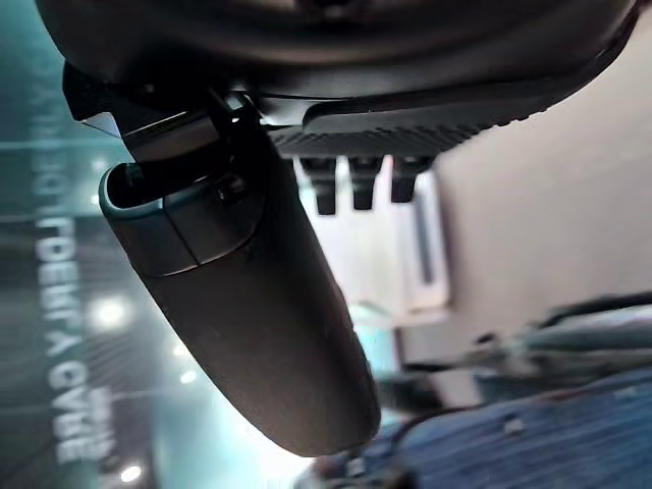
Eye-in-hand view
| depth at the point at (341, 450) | 9 cm |
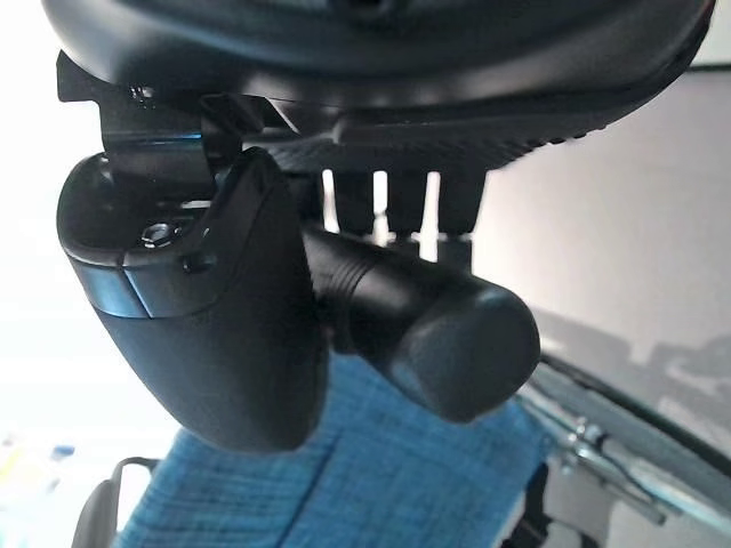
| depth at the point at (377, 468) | 20 cm |
